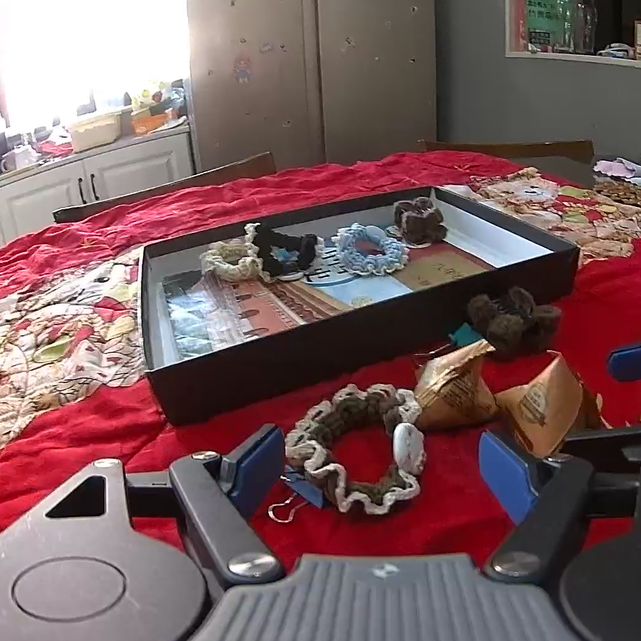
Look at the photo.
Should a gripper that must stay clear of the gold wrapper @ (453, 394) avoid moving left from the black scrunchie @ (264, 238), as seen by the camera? no
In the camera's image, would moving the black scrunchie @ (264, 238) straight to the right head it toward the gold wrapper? yes
